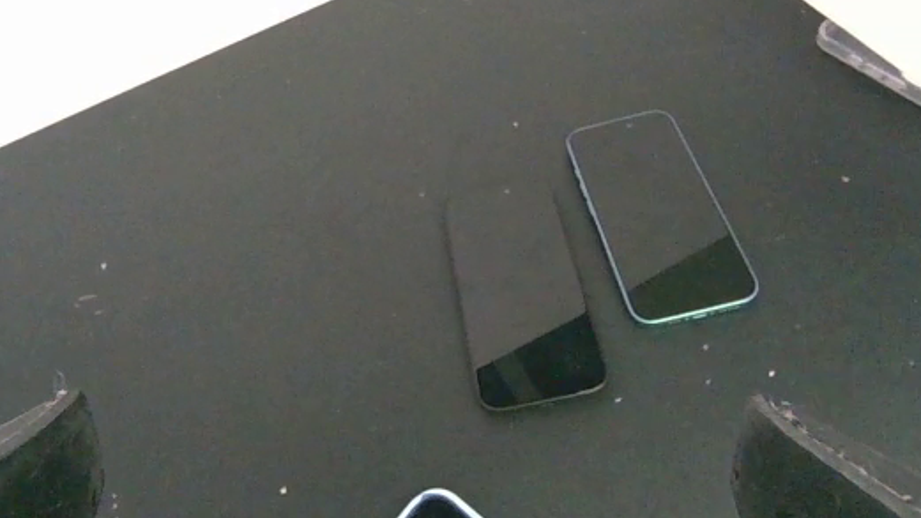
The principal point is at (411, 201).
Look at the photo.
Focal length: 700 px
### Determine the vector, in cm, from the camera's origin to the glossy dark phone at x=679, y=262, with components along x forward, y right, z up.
(39.2, 15.2, -3.4)

